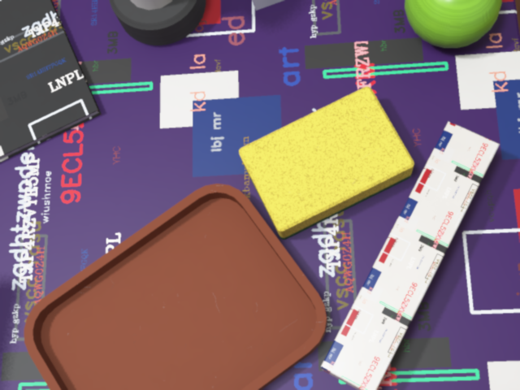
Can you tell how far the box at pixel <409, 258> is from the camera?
About 542 millimetres
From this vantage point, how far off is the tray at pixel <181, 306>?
About 584 millimetres
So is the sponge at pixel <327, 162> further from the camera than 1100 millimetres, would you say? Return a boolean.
False
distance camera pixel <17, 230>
About 619 millimetres
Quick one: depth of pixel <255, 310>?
About 577 millimetres
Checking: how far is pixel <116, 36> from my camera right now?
About 658 millimetres
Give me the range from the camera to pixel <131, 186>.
About 618 millimetres
